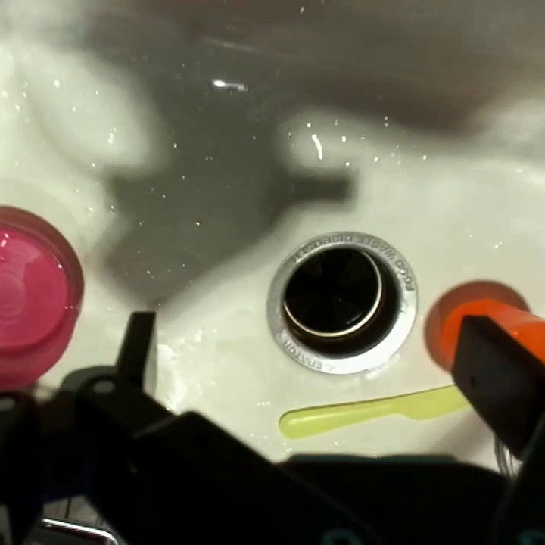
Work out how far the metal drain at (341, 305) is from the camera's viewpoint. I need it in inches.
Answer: 17.1 inches
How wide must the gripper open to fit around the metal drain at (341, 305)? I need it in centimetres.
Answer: 11.3 centimetres
